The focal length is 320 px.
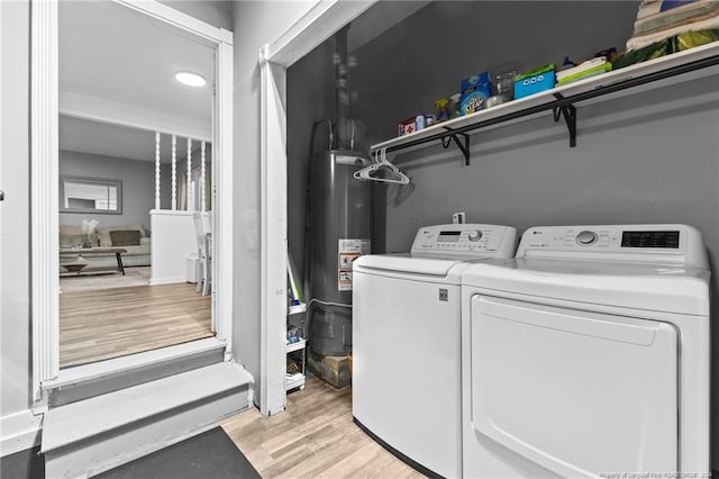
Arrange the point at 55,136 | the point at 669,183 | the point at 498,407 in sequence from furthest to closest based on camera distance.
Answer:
the point at 55,136 > the point at 669,183 > the point at 498,407

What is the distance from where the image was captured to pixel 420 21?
2223 millimetres

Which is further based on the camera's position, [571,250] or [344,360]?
[344,360]

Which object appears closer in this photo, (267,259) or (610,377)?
(610,377)

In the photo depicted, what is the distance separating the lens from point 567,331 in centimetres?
86

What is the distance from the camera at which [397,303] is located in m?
1.33

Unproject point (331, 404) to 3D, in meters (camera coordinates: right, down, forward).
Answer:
(-0.16, 0.93, 1.79)

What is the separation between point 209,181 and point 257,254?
5.40 metres

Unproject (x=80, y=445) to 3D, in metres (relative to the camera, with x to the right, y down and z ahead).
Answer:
(-1.12, 0.82, 1.27)

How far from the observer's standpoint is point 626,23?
4.39 feet

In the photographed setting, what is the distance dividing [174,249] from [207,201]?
1.81 metres

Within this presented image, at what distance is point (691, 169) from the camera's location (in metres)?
1.18

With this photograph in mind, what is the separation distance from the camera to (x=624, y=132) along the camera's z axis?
1.34m

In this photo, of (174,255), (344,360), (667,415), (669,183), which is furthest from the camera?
(174,255)

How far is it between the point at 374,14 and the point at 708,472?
8.86ft

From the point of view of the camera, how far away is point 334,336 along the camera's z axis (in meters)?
2.06

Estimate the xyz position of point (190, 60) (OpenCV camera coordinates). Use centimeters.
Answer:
(-167, -177, 312)

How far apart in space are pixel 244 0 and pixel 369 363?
85.6 inches

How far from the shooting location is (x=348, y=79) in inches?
95.0

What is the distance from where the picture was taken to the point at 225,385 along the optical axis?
5.52 ft

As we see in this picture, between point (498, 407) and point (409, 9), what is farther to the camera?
point (409, 9)

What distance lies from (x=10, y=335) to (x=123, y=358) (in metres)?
0.48

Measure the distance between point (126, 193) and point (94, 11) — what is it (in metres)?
6.50
